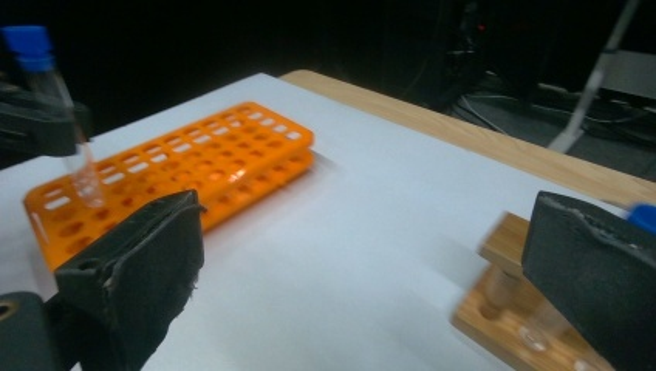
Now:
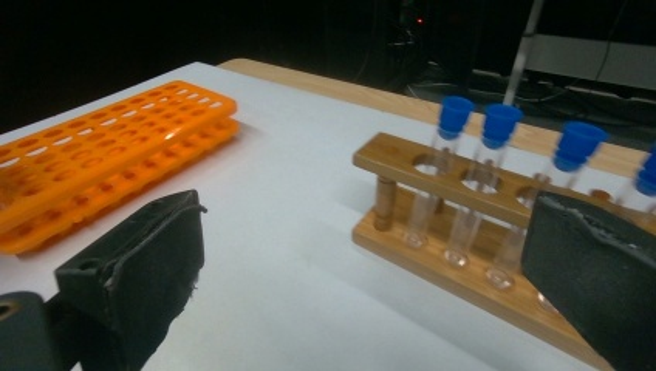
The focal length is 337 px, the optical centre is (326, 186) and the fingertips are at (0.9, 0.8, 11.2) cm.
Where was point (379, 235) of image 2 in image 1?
[488, 325]
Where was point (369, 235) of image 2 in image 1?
[474, 323]
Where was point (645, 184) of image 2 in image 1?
out of view
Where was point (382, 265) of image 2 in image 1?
[489, 361]
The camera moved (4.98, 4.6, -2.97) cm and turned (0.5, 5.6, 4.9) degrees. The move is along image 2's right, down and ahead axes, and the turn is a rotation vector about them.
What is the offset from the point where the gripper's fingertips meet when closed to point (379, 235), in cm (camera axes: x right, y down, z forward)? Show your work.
Same point in image 1: (488, 325)
Lens distortion: small
Corrected for the turn = (488, 325) rotated by (-0.5, -5.6, -4.9) degrees = (460, 310)
Shift in x = 460 - 379 = 81 px
Pixels from centre = 460 - 326 = 134 px
Depth = (focal length * move right - pixels from centre * move ahead) / shift = (337 * 4.98 - 134 * (-2.97)) / 81 = (1678.26 - (-397.98)) / 81 = 2076.24 / 81 = 25.6 cm
Right of the camera = (x - centre x) * depth / focal length = (379 - 326) * 25.6 / 337 = 4.0 cm
Down from the camera = (y - centre y) * depth / focal length = (235 - 186) * 25.6 / 337 = 3.7 cm
Offset = (right, down, depth) - fingertips = (4.0, 3.7, 25.6) - (0.9, 0.8, 11.2) = (3.1, 2.9, 14.4) cm
Between the fingers? no
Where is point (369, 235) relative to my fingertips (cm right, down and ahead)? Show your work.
Same point in image 1: (474, 323)
Lens distortion: small
Corrected for the turn = (474, 323) rotated by (-0.5, -5.6, -4.9) degrees = (447, 310)
Shift in x = 447 - 369 = 78 px
Pixels from centre = 447 - 326 = 121 px
Depth = (focal length * move right - pixels from centre * move ahead) / shift = (337 * 4.98 - 121 * (-2.97)) / 78 = (1678.26 - (-359.37)) / 78 = 2037.63 / 78 = 26.1 cm
Right of the camera = (x - centre x) * depth / focal length = (369 - 326) * 26.1 / 337 = 3.3 cm
Down from the camera = (y - centre y) * depth / focal length = (235 - 186) * 26.1 / 337 = 3.8 cm
Offset = (right, down, depth) - fingertips = (3.3, 3.8, 26.1) - (0.9, 0.8, 11.2) = (2.4, 3.0, 14.9) cm
Between the fingers? no
